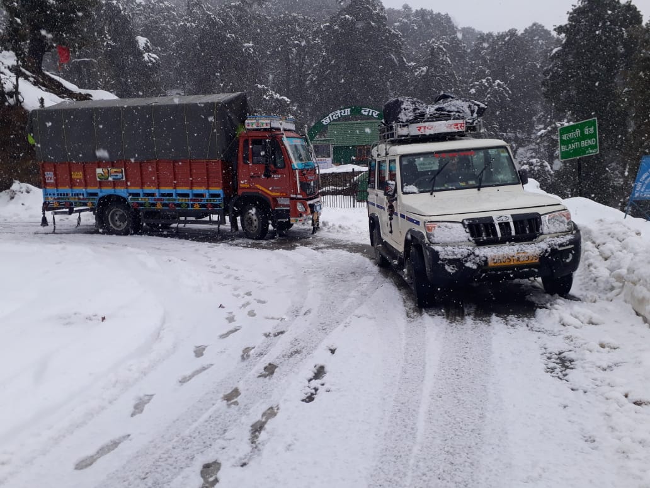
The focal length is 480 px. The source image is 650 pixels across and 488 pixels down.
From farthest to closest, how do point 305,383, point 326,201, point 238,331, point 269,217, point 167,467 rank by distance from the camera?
1. point 326,201
2. point 269,217
3. point 238,331
4. point 305,383
5. point 167,467

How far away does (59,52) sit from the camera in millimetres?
27969

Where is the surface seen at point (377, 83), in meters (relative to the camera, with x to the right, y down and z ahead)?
(5.41, -16.49, 49.31)

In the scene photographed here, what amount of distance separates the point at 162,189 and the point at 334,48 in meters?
39.4

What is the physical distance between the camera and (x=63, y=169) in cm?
1530

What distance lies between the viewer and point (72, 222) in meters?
18.4

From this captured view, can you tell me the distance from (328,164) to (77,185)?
15319 mm

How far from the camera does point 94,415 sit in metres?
4.12

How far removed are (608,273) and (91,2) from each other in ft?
98.2

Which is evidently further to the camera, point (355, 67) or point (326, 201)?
point (355, 67)

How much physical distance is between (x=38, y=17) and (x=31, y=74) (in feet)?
10.1

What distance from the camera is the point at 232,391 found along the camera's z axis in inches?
179

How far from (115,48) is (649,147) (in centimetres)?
4302

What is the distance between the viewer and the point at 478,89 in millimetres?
51500

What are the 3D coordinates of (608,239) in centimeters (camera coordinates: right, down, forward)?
(432, -7, 730)

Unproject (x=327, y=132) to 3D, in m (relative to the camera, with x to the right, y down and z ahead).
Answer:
(0.16, -8.24, 35.53)

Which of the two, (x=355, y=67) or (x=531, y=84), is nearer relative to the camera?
(x=355, y=67)

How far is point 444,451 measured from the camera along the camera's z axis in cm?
343

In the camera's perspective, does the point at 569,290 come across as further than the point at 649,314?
Yes

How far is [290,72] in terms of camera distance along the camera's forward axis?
57.4 meters

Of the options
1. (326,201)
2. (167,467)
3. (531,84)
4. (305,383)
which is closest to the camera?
(167,467)

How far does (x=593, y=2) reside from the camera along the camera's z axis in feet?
102

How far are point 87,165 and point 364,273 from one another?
10.4 m
